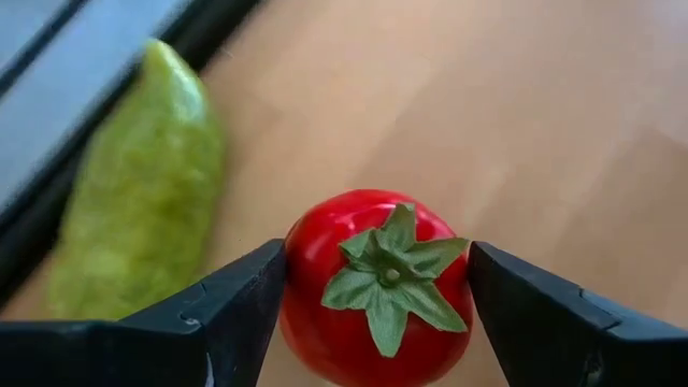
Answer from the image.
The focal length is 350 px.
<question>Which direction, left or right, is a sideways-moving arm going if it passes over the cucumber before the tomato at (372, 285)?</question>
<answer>right</answer>
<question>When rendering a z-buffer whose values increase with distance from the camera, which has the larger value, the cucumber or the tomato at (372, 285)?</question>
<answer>the cucumber</answer>
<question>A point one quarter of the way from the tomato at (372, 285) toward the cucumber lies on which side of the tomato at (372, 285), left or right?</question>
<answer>left</answer>
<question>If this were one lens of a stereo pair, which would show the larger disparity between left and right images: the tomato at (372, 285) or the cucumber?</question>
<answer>the tomato</answer>
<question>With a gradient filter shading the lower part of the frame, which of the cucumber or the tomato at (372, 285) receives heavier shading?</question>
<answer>the tomato</answer>
